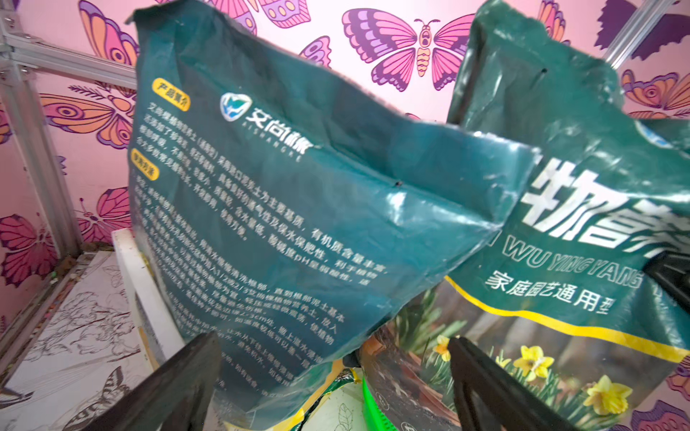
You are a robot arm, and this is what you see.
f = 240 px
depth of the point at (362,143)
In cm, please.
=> Around 9.9 cm.
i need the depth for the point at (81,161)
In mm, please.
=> Close to 480 mm.
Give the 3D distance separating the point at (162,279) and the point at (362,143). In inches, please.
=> I get 6.6 in.
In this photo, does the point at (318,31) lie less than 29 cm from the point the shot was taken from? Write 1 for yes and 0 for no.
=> 0
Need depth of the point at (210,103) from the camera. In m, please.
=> It's about 0.123 m away.
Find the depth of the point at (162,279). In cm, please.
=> It's 17.1 cm away.
